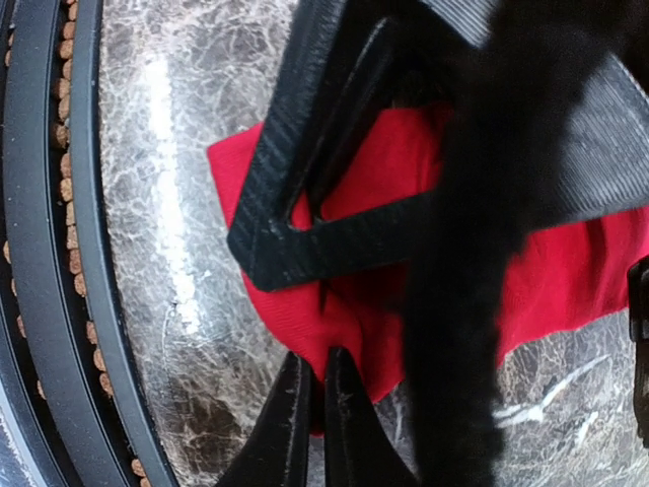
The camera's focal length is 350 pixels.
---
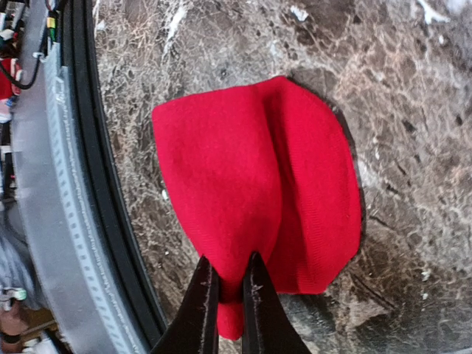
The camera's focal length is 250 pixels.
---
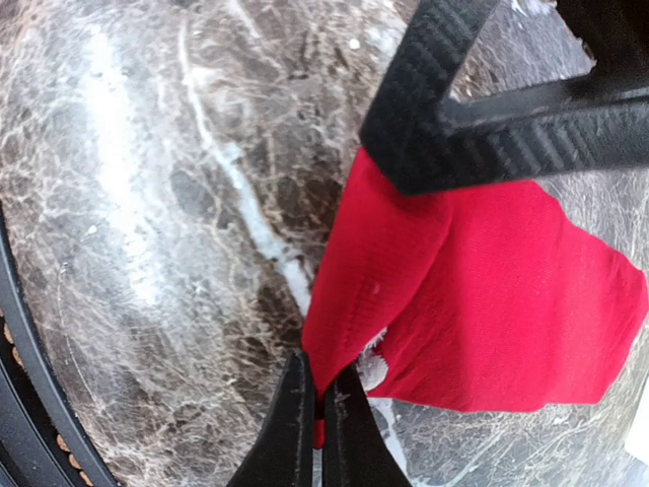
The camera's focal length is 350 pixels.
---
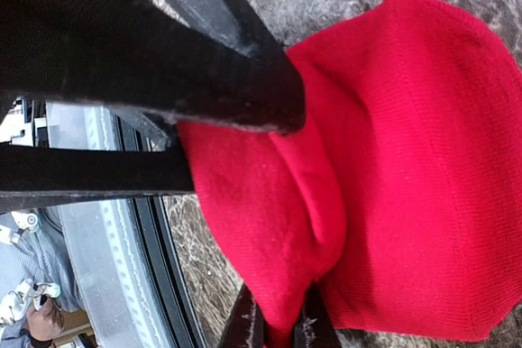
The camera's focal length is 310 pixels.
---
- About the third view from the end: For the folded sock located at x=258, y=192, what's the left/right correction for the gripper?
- 0.8 centimetres right.
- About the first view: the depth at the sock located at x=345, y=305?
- Approximately 8.6 centimetres.
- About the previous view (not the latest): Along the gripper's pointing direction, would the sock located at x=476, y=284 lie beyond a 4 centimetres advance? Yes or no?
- No.
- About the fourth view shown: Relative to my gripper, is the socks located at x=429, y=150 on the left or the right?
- Right.
